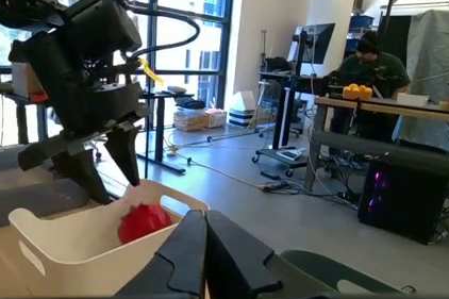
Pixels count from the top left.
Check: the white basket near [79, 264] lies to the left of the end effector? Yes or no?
Yes
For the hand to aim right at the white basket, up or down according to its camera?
Down in the wrist-cam view.
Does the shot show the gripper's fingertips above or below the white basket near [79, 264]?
The gripper's fingertips appear above the white basket near [79, 264] in the shot.
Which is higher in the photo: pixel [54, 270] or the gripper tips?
In the photo, the gripper tips appear higher than pixel [54, 270].
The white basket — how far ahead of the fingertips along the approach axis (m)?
0.139 meters ahead.
